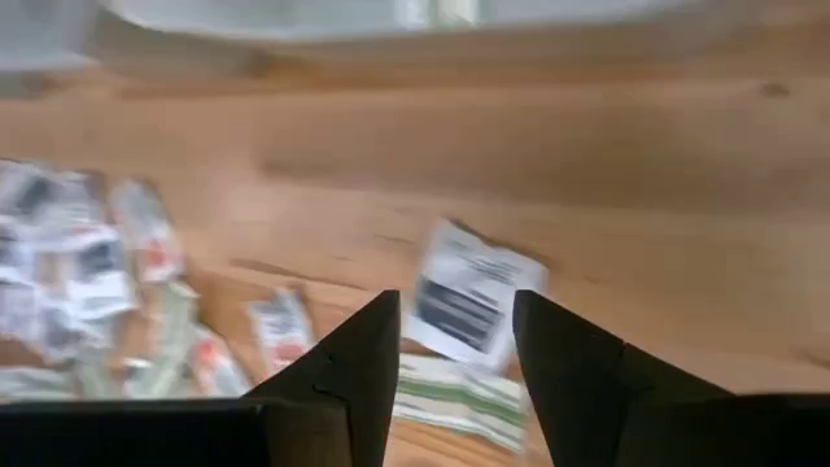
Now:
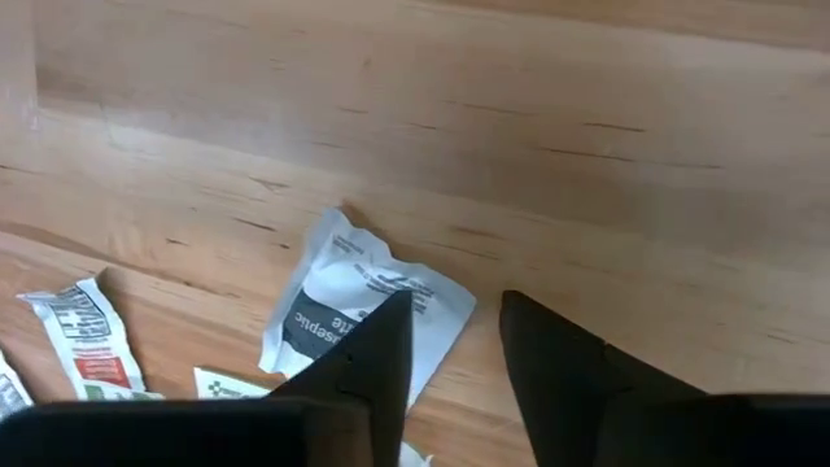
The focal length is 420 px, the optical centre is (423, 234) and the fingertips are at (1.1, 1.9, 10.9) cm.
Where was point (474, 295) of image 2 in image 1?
[546, 266]
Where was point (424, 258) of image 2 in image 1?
[508, 246]
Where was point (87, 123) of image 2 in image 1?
[290, 188]
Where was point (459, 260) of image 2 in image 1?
[532, 243]
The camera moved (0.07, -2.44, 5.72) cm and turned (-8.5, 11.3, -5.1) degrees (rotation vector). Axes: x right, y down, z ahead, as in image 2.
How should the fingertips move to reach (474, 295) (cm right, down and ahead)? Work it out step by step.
Same point in image 1: (546, 266)
Lens distortion: small
Corrected for the turn = (546, 266) rotated by (8.5, -11.3, 5.1) degrees = (459, 210)
Parallax in y = 210 - 295 = -85 px
Pixels from centre = 210 - 234 = -24 px
Depth = (focal length * move down - pixels from centre * move ahead) / parallax = (420 * (-2.44) - (-24) * 5.72) / (-85) = (-1024.8 - (-137.28)) / (-85) = -887.52 / (-85) = 10.4 cm
Right of the camera = (x - centre x) * depth / focal length = (474 - 423) * 10.4 / 420 = 1.3 cm
Down from the camera = (y - centre y) * depth / focal length = (295 - 234) * 10.4 / 420 = 1.5 cm
Offset = (right, down, depth) - fingertips = (1.3, 1.5, 10.4) - (1.1, 1.9, 10.9) = (0.2, -0.4, -0.5) cm
Between the fingers? yes
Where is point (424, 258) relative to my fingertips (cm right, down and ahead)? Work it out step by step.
Same point in image 1: (508, 246)
Lens distortion: small
Corrected for the turn = (508, 246) rotated by (8.5, -11.3, 5.1) degrees = (426, 187)
Parallax in y = 187 - 258 = -71 px
Pixels from centre = 187 - 234 = -47 px
Depth = (focal length * move down - pixels from centre * move ahead) / parallax = (420 * (-2.44) - (-47) * 5.72) / (-71) = (-1024.8 - (-268.84)) / (-71) = -755.96 / (-71) = 10.6 cm
Right of the camera = (x - centre x) * depth / focal length = (424 - 423) * 10.6 / 420 = 0.0 cm
Down from the camera = (y - centre y) * depth / focal length = (258 - 234) * 10.6 / 420 = 0.6 cm
Offset = (right, down, depth) - fingertips = (0.0, 0.6, 10.6) - (1.1, 1.9, 10.9) = (-1.1, -1.3, -0.3) cm
Between the fingers? maybe
